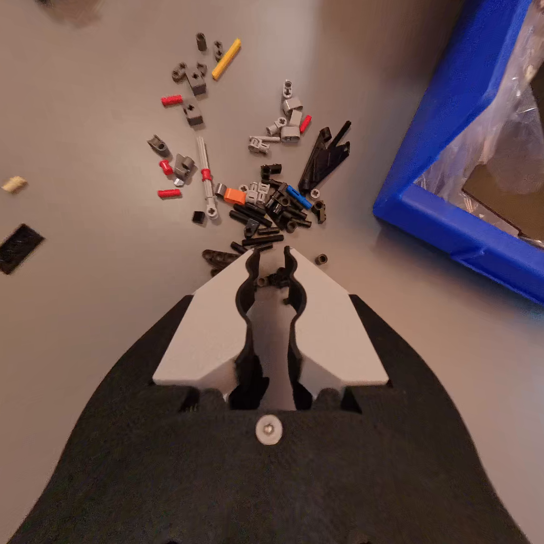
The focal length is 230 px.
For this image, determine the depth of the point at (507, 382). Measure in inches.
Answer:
7.0 in
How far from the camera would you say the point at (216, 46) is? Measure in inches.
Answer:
7.2 in
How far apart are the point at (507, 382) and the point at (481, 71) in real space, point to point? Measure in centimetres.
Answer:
21.2 cm
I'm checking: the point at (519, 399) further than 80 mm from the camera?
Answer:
yes
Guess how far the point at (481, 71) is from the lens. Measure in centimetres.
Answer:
9.5 cm
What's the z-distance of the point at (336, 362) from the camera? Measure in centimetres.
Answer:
6.8 cm
